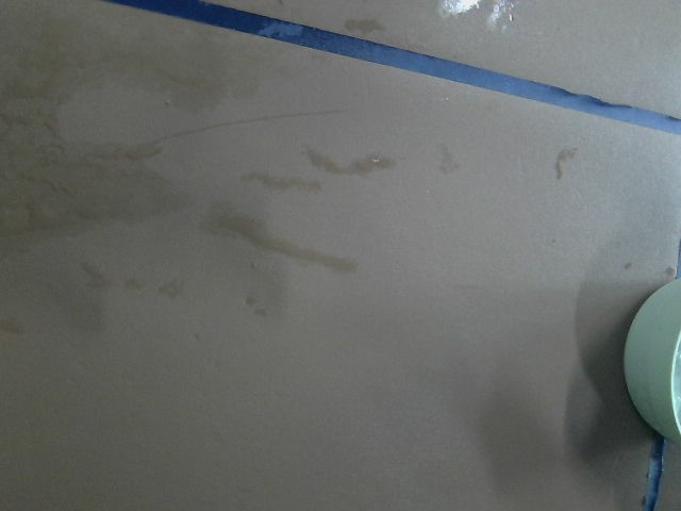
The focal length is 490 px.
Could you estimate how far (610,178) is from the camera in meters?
0.287

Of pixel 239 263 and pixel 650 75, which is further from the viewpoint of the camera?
pixel 650 75

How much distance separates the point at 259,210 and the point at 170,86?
0.070 meters

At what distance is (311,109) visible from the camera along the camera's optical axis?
0.809ft

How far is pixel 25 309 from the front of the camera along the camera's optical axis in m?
0.220

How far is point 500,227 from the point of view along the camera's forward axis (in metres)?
0.272

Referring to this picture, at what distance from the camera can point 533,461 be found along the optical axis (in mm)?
281

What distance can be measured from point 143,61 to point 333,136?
9.5 centimetres

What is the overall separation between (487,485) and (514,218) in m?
0.149

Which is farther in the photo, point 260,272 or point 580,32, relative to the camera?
point 580,32

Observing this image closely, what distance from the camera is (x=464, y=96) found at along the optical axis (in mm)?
265

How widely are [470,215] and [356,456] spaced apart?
5.54 inches

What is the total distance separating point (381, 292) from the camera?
0.845 ft

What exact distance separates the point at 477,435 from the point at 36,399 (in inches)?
8.68

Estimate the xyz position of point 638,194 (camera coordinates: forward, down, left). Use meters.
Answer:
(0.292, -0.038, -0.176)

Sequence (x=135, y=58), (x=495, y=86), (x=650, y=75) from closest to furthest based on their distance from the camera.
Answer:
(x=135, y=58)
(x=495, y=86)
(x=650, y=75)

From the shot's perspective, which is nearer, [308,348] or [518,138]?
[308,348]

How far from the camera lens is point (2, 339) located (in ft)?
0.717

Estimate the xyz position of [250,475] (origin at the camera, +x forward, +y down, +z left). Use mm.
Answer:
(245, 107, 45)

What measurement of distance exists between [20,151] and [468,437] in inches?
10.32

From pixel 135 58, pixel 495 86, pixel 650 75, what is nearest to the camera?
pixel 135 58

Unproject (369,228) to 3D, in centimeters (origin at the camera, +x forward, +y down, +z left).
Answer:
(25.5, -1.6, -1.5)

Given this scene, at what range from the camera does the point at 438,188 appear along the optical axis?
0.863 ft
